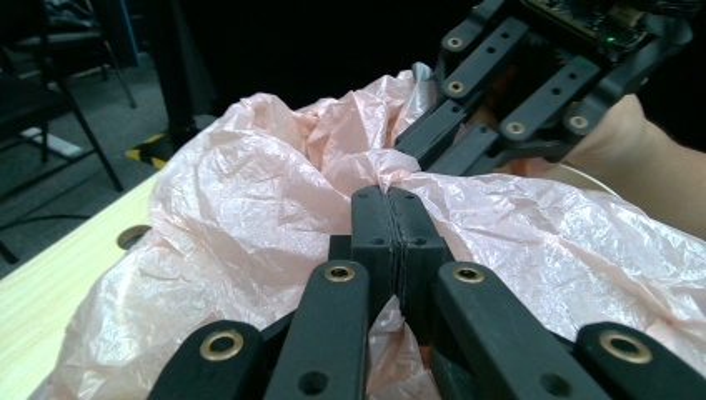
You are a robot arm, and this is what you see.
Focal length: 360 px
farther from lens, the surface at (80, 190) or the surface at (109, 34): surface at (109, 34)
the surface at (397, 222) distance to camera (metres): 0.09
nearer the camera, the surface at (147, 74) or the surface at (611, 60): surface at (611, 60)
Distance (the surface at (611, 60), the surface at (397, 222)) (metres): 0.12
the surface at (55, 42) depth (metres): 1.62
depth to the surface at (77, 64) (metres): 2.11
d(the surface at (77, 64), the surface at (55, 42)) (metres): 0.57
